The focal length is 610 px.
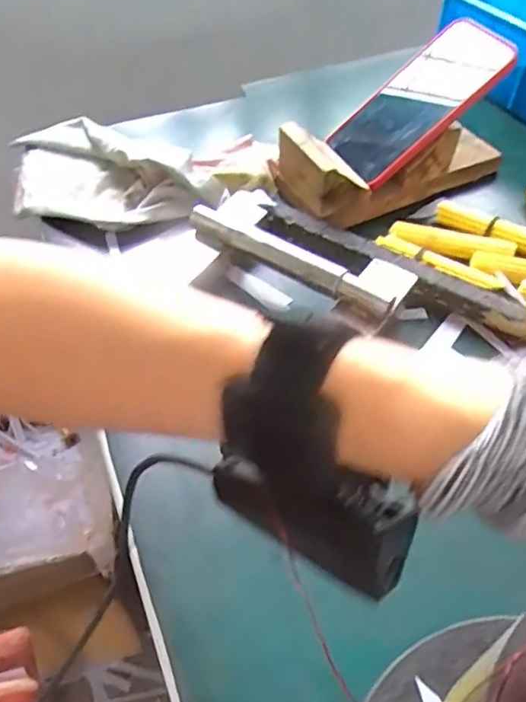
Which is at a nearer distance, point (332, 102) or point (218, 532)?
point (218, 532)

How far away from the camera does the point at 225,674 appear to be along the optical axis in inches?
12.70

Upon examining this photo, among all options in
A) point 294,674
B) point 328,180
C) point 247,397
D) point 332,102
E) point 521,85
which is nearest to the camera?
point 247,397

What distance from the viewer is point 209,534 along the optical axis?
1.194 ft

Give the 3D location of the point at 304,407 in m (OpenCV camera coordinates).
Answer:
(0.012, 0.016, 0.174)

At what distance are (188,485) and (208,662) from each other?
0.098 metres

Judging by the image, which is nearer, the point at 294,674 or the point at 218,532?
the point at 294,674

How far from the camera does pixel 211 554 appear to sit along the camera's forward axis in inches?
14.11

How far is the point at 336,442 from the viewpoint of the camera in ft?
0.584

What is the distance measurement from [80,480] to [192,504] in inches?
17.85

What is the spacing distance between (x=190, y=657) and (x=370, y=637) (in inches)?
3.90

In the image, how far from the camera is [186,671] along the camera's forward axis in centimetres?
32.0

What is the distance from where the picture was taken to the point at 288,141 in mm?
529

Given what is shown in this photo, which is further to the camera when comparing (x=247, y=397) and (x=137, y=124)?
(x=137, y=124)

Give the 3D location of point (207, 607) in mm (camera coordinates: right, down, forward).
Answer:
(-31, 143, 342)

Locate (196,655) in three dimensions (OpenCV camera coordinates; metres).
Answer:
(-0.036, 0.162, 0.325)

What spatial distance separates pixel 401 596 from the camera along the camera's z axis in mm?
346

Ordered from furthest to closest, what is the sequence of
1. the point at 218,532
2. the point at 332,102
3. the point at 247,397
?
the point at 332,102
the point at 218,532
the point at 247,397

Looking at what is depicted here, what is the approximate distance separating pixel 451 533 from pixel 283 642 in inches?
4.38

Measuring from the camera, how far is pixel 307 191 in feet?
1.707

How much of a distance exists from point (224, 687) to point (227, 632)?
27 mm

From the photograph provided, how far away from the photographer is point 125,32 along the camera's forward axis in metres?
1.021
